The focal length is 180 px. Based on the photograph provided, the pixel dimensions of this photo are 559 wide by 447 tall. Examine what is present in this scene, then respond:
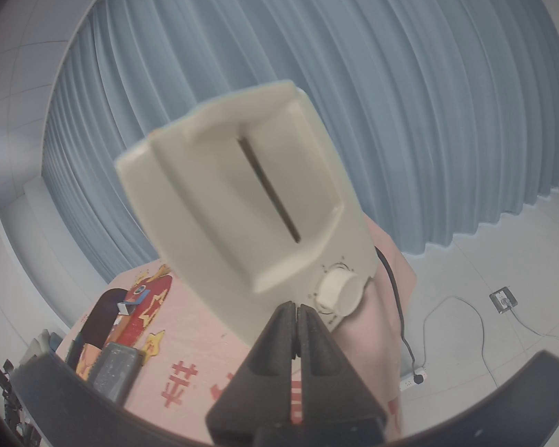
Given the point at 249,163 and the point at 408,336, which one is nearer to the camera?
the point at 249,163

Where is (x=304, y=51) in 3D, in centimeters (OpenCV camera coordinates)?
(8.5, -70.1, 53.9)

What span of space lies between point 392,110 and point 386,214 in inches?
20.86

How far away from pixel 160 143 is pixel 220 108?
0.031 metres

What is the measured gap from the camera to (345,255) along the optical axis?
117 millimetres

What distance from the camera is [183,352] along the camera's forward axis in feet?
0.574

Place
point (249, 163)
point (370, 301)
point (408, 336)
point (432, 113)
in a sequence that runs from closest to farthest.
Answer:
point (249, 163) < point (370, 301) < point (432, 113) < point (408, 336)

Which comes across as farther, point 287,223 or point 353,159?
point 353,159

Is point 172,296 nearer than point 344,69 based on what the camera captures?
Yes

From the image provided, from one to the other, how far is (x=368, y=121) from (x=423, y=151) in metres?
0.306

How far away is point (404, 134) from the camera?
23.45 inches

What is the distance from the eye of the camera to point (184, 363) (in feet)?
0.527

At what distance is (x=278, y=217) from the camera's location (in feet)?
0.316

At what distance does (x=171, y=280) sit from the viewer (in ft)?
1.202

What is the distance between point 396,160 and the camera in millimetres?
687

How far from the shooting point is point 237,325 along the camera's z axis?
0.086 m

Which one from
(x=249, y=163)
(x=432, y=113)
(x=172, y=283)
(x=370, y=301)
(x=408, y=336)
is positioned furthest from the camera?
(x=408, y=336)

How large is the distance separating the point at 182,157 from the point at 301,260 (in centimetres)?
8.0

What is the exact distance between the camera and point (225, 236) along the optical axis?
0.279 feet

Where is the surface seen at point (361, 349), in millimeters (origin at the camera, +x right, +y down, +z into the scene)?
(58, 94, 108)

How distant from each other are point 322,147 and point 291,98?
0.116 feet

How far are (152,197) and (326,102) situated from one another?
2.623 feet

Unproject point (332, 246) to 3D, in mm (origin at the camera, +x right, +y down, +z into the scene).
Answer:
(33, 15, 109)
